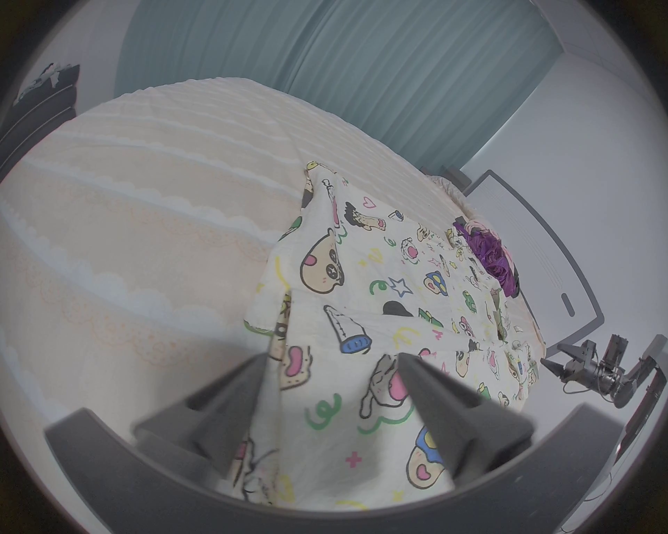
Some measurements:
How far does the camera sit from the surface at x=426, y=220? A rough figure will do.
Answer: Looks like 41 centimeters.
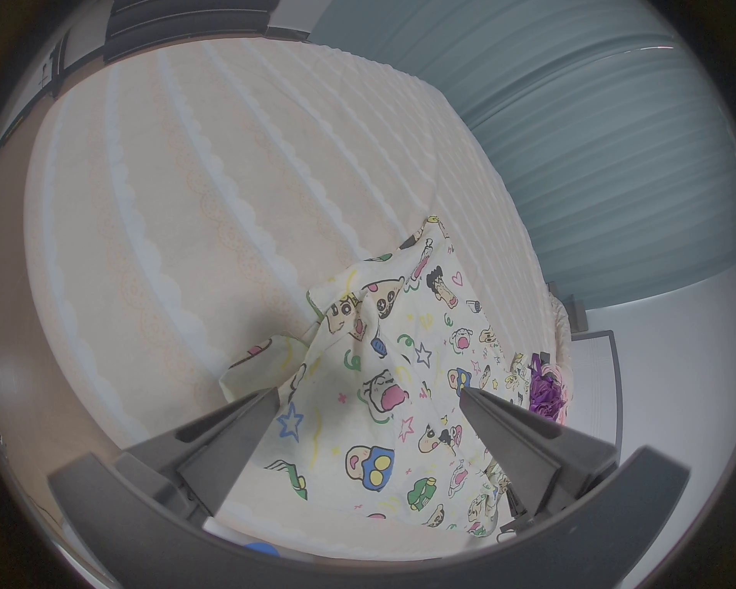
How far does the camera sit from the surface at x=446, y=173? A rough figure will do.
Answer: Looks like 38 centimeters.
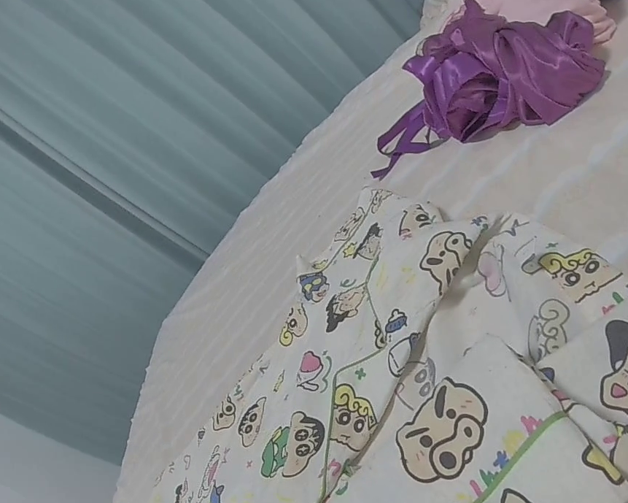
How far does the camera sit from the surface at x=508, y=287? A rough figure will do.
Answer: Looks like 21 centimeters.
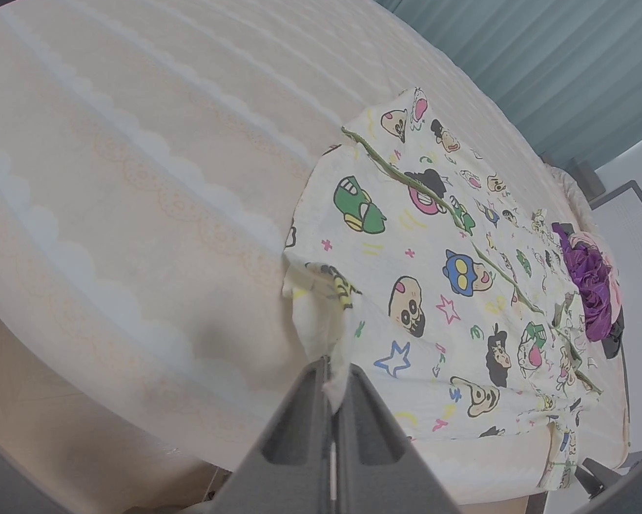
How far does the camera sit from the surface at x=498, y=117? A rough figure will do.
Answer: Looks like 79 centimeters.
